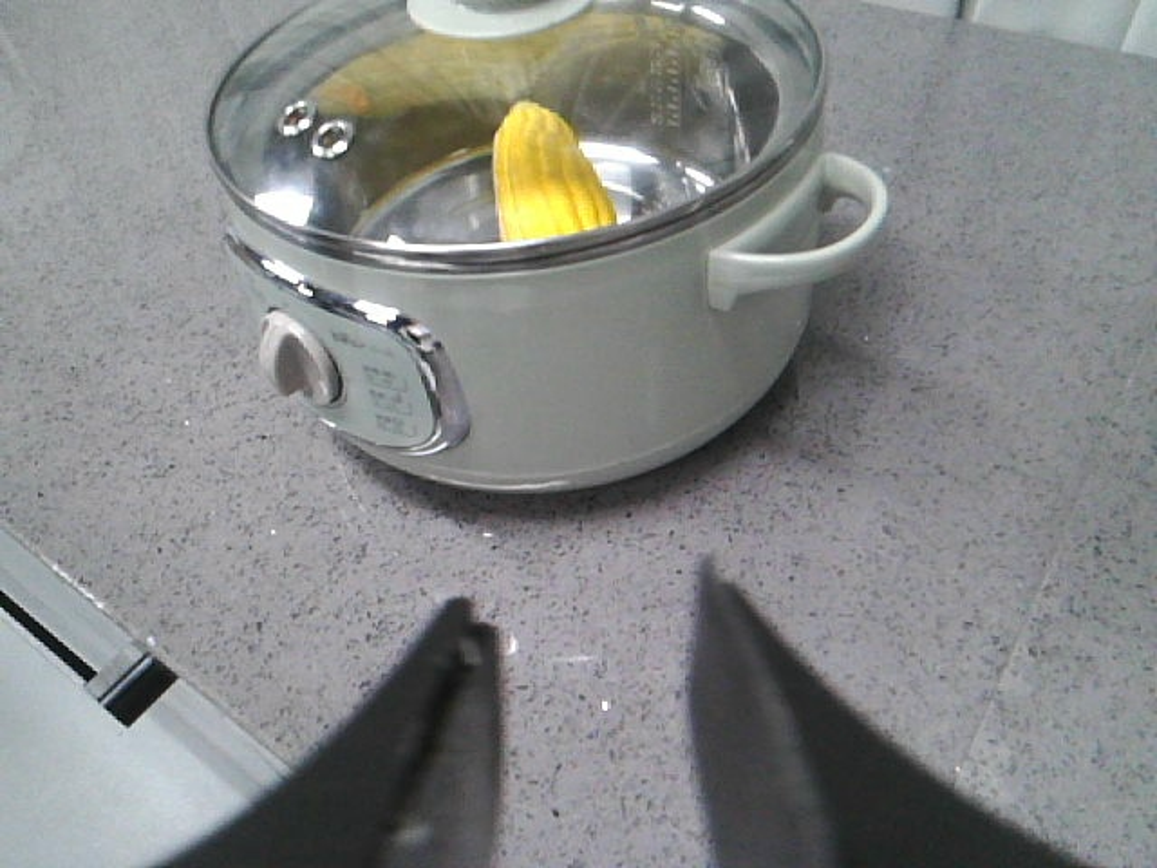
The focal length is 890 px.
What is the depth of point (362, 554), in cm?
37.1
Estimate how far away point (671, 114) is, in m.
0.433
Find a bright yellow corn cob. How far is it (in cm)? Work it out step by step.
Pixel: (548, 188)
Edge pixels: (494, 175), (587, 162)
Size in pixels = √((587 - 494)² + (175 - 162)²) = 94 px
True size ≈ 4.1 cm
Distance = focal length × true size / size in pixels = 890 × 4.1 / 94 = 38.8 cm
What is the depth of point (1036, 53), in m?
0.593
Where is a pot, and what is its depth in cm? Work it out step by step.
Pixel: (572, 360)
Edge pixels: (230, 245), (866, 245)
Size in pixels = 866 - 230 = 636 px
True size ≈ 22.5 cm
Distance = focal length × true size / size in pixels = 890 × 22.5 / 636 = 31.5 cm
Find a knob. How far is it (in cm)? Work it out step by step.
Pixel: (295, 360)
Edge pixels: (262, 329), (334, 401)
Size in pixels = √((334 - 262)² + (401 - 329)²) = 102 px
True size ≈ 3.5 cm
Distance = focal length × true size / size in pixels = 890 × 3.5 / 102 = 30.5 cm
